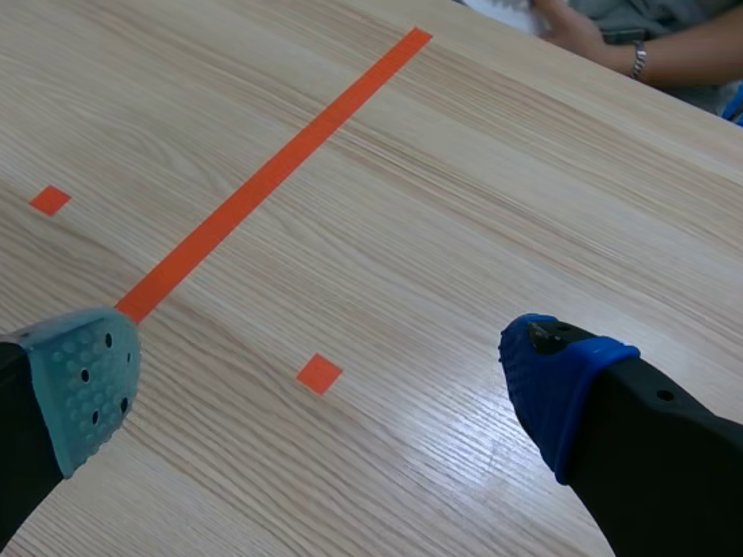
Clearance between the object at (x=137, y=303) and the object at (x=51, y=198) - 8.3 centimetres
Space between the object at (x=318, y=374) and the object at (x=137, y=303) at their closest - 9.7 centimetres
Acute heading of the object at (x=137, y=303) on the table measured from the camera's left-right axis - 57°
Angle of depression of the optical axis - 57°
